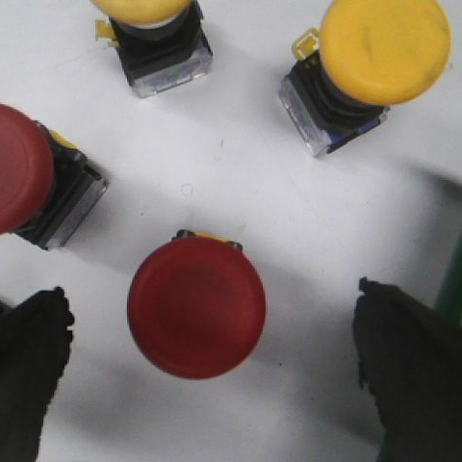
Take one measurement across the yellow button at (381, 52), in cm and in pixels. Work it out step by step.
Physical size ≈ 3.7 cm
Edge pixels: (320, 52), (449, 52)
Size in the image = 449 − 320 = 129 px
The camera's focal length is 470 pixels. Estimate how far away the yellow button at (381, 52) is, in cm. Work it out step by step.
Depth = focal length × physical size / size in the image = 470 × 3.7 / 129 = 13.5 cm
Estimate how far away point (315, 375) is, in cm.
20.0
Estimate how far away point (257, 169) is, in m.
0.208
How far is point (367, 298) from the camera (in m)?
0.112
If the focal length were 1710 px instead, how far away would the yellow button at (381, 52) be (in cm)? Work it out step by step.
Depth = focal length × physical size / size in the image = 1710 × 3.7 / 129 = 49.0 cm
